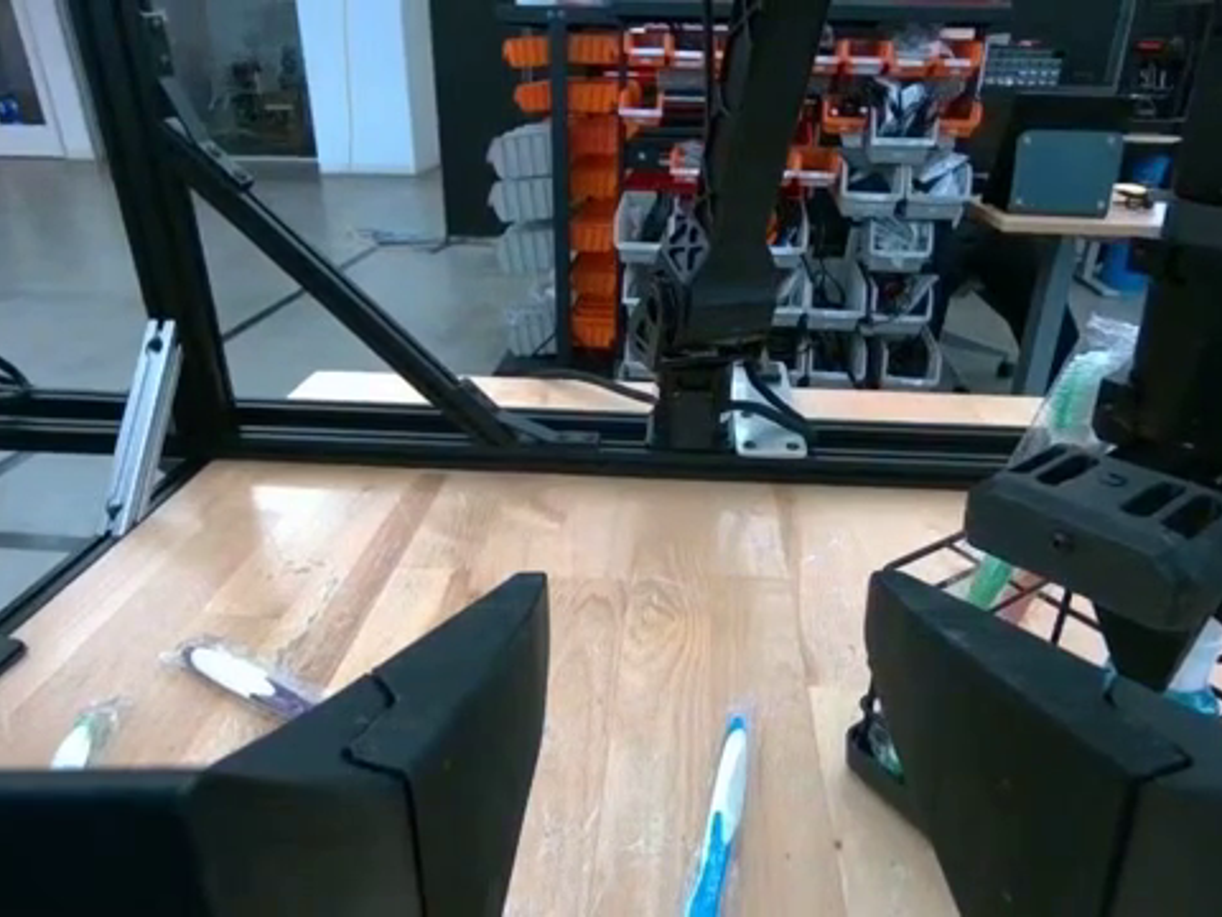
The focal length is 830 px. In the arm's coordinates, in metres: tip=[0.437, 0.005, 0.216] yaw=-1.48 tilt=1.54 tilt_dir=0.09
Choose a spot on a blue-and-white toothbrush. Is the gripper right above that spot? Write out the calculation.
Blue-and-white toothbrush: pixel (721, 826)
Spot straight below the gripper: below the picture
Error right in the picture ≈ 0.027 m
Error up in the picture ≈ 0.148 m
Picture right, in the arm's axes = (cos(yaw), sin(yaw)) = (cos(-1.48), sin(-1.48)) = (0.091, -0.996)
Picture up, in the arm's axes = (-sin(yaw), cos(yaw)) = (0.996, 0.091)
Move = error right * picture right + error up * picture up = 0.027 * (0.091, -0.996) + 0.148 * (0.996, 0.091) = (0.150, -0.013) m
New position = tip + move = (0.437, 0.005) + (0.150, -0.013) = (0.587, -0.008) m
Length of the move = sqrt(0.150^2 + (-0.013)^2) = 0.151 m
Lined up (within 0.02 m)? 0.151 >= 0.02, so no
